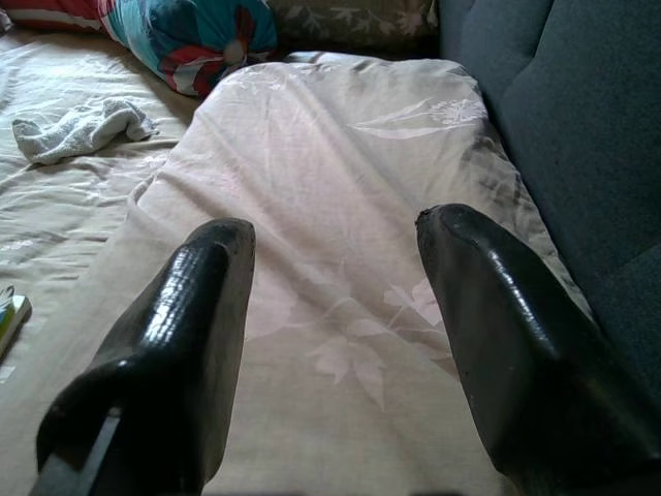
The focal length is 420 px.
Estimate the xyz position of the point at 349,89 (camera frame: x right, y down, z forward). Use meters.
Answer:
(0.026, -0.180, 0.486)

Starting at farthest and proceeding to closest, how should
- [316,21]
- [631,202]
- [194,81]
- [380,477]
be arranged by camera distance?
[316,21] > [194,81] > [631,202] > [380,477]

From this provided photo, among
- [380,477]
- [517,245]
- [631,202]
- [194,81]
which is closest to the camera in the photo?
[517,245]

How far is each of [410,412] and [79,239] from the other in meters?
0.455

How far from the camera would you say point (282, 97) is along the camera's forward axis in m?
0.490

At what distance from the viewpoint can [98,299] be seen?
26.9 centimetres

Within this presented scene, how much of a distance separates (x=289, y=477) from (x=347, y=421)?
0.035 meters

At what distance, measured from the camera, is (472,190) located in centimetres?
31.2

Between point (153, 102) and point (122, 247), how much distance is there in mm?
514

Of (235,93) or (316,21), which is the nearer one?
(235,93)

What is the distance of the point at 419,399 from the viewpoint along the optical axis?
0.191m

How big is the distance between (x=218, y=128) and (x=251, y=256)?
37.4cm

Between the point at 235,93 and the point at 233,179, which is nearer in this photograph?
the point at 233,179

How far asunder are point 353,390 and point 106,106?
0.647 m

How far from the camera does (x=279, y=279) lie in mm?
264

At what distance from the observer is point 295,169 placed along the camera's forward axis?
36.4 centimetres

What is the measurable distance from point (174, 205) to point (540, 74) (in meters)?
0.337

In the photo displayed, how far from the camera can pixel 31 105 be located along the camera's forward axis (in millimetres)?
734

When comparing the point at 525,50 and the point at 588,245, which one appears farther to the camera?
the point at 525,50

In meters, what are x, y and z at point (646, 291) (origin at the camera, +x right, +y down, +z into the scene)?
(0.174, 0.027, 0.224)

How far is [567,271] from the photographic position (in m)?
0.283

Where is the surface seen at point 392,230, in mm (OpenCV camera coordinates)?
(46, -8, 287)

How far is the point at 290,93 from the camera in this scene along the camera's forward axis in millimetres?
496
